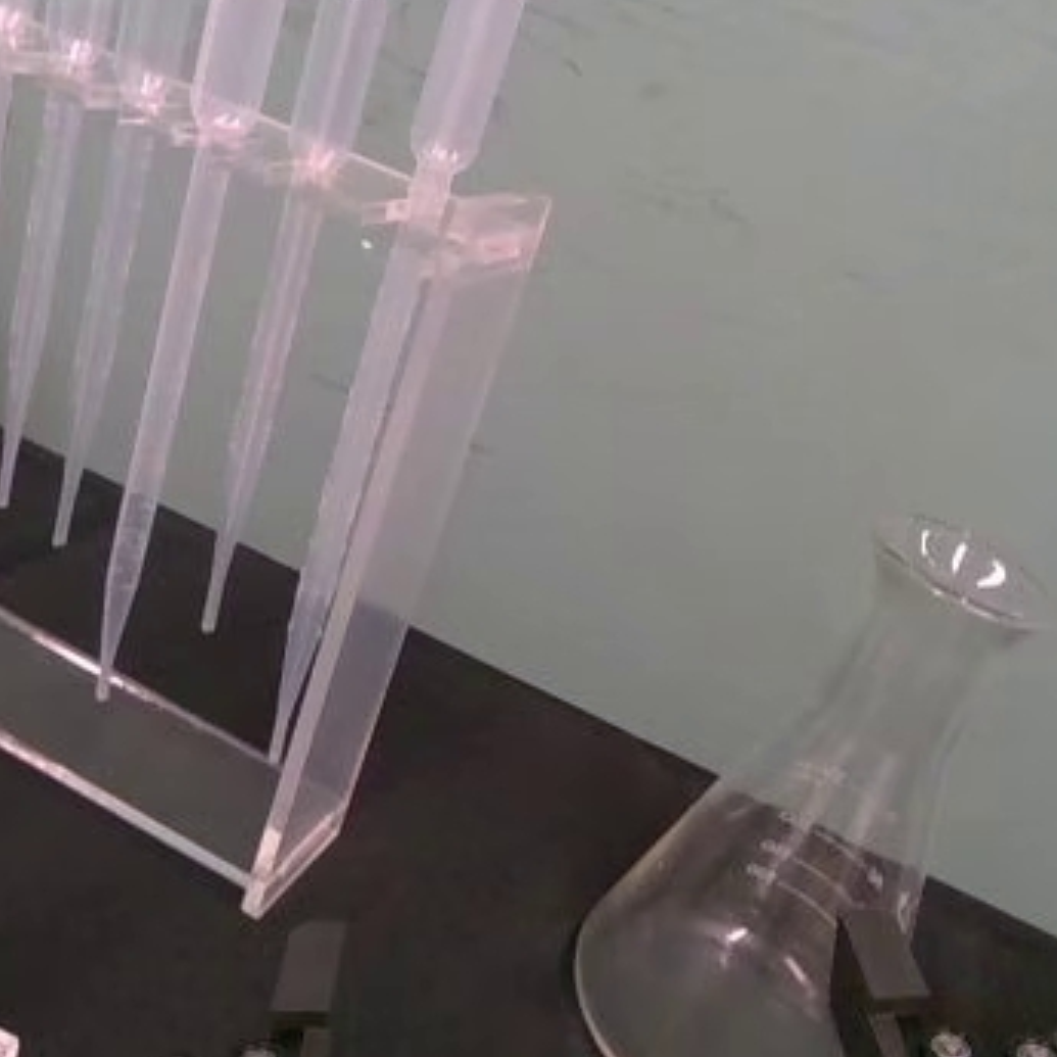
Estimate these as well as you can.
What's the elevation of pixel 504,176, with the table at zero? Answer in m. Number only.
0.117
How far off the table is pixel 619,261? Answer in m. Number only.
0.098
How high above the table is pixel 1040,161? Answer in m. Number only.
0.218
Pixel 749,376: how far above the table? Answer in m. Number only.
0.069
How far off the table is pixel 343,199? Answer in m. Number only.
0.177
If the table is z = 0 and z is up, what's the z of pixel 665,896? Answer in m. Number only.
0.043
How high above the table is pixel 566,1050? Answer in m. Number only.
0.000
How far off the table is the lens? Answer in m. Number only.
0.237
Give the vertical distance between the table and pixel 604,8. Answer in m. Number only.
0.213
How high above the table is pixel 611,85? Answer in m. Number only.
0.180
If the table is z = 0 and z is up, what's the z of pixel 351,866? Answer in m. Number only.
0.000
